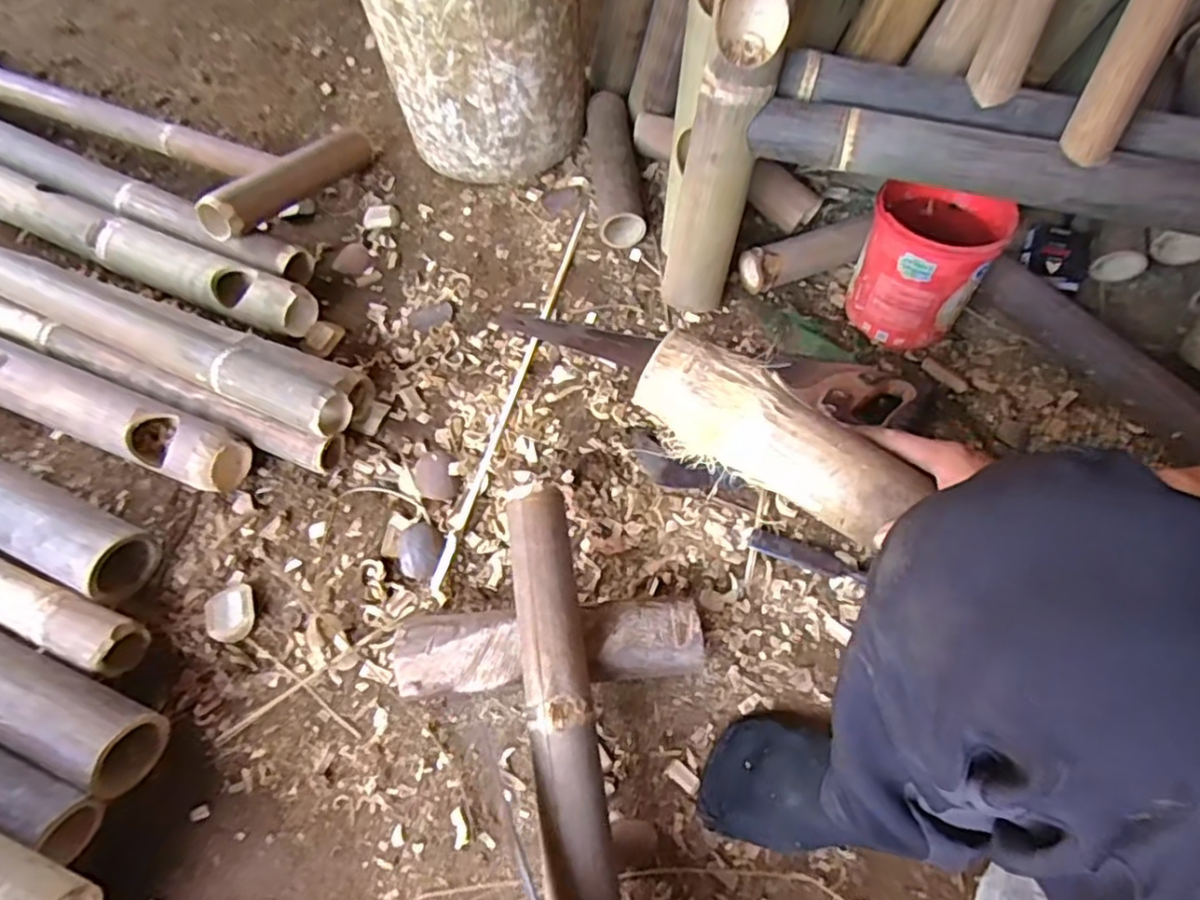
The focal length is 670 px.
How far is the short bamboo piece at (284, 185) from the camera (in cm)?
90.8
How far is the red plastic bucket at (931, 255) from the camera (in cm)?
78.3
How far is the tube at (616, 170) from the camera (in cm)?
93.8
